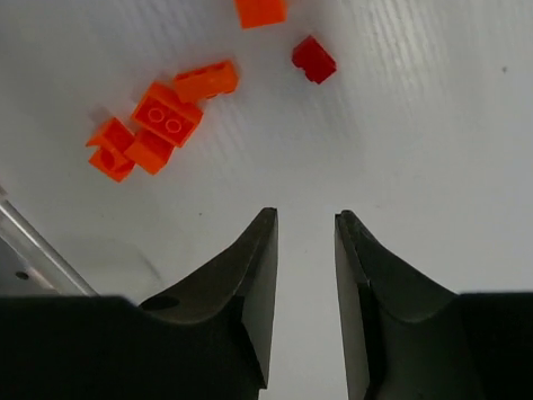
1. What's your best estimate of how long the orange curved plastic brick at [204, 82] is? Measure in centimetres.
2.5 centimetres.
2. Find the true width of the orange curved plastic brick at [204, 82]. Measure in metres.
0.012 metres.
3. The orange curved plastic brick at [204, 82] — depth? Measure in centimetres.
17.5 centimetres.
